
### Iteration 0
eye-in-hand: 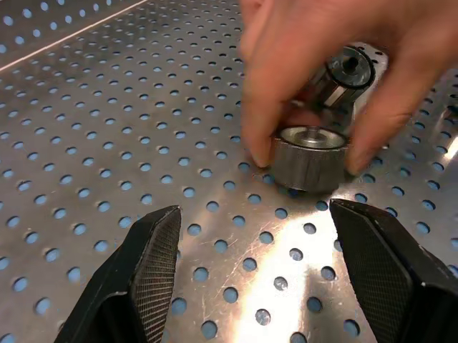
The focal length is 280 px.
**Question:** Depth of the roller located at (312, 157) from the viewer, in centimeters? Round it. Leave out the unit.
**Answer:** 14

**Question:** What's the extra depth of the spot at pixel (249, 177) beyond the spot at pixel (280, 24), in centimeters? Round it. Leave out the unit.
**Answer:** 6

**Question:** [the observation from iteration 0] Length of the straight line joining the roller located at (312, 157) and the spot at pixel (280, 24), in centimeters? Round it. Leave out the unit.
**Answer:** 6

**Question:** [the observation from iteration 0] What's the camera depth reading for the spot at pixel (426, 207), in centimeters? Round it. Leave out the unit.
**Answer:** 16


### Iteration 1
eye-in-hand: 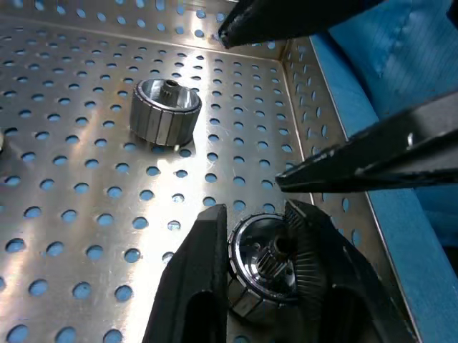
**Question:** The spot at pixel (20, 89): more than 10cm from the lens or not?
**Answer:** Yep

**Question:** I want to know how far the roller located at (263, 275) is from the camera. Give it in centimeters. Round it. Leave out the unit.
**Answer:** 9

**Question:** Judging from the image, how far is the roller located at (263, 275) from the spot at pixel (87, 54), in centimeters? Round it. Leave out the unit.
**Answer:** 22

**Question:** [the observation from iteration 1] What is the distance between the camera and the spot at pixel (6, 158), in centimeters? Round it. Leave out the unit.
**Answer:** 15

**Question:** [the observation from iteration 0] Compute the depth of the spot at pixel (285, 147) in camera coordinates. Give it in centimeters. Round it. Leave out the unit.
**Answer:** 15

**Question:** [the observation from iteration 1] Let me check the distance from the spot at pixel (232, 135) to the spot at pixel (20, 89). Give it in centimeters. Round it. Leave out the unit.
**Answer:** 14

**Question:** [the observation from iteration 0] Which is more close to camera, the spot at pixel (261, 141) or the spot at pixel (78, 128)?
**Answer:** spot at pixel (261, 141)

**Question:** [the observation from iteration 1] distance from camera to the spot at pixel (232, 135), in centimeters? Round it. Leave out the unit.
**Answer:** 19

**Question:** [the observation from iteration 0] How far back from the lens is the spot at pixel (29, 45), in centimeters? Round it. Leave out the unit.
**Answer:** 26

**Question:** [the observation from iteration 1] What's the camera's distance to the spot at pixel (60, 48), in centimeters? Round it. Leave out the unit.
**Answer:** 22

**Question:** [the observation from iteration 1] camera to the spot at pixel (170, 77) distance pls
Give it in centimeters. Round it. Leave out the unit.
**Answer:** 22

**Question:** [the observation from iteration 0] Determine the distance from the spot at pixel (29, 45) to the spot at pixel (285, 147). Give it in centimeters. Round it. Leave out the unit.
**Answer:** 27

